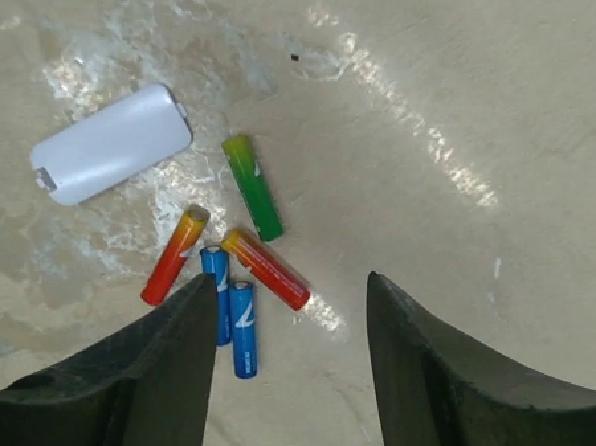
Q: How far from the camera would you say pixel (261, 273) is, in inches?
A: 8 inches
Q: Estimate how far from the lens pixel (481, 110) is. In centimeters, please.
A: 20 centimeters
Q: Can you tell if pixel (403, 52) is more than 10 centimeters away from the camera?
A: yes
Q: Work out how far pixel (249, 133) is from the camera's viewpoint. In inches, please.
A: 8 inches
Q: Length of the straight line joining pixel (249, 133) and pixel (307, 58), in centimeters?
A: 4 centimeters
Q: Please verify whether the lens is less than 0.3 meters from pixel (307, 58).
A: yes
